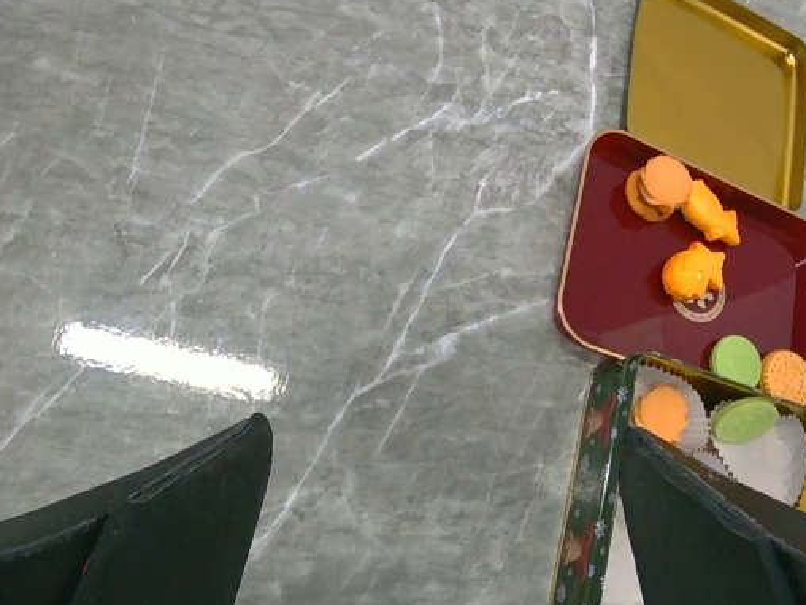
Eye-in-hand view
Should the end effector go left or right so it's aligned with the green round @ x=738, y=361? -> right
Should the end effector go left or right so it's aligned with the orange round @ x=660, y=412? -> right
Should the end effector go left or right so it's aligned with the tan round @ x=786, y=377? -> right
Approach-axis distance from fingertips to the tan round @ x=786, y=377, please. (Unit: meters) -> roughly 0.213 meters
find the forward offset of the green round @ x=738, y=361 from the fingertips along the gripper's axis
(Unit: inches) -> roughly 8.5 inches
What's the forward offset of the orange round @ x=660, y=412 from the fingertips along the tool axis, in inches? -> roughly 6.3 inches
